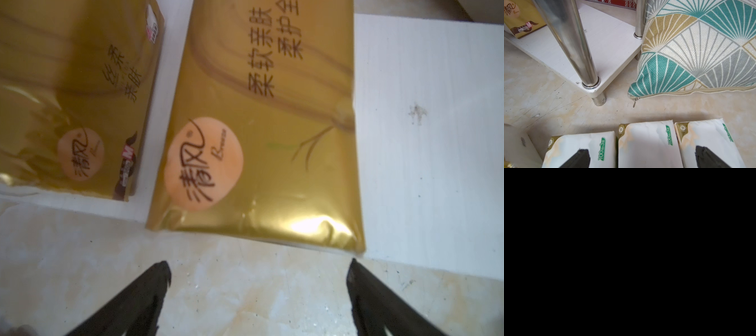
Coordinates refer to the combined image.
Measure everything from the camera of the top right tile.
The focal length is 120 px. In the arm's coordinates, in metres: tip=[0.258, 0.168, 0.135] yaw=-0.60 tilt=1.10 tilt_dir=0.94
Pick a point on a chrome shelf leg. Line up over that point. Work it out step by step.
Chrome shelf leg: pixel (575, 43)
Where the gripper would land: (639, 167)
Offset right in the image ≈ -0.079 m
Offset up in the image ≈ 0.103 m
Image right, in the arm's axes = (cos(yaw), sin(yaw)) = (cos(-0.60), sin(-0.60)) = (0.825, -0.565)
Image up, in the arm's axes = (-sin(yaw), cos(yaw)) = (0.565, 0.825)
Move = offset right × image right + offset up × image up = -0.079 × (0.825, -0.565) + 0.103 × (0.565, 0.825) = (-0.007, 0.130) m
New position = tip + move = (0.258, 0.168) + (-0.007, 0.130) = (0.251, 0.298) m
Length of the move = √((-0.007)² + 0.130²) = 0.130 m
Lined up to begin with (within 0.02 m)? 0.130 ≥ 0.02, so no
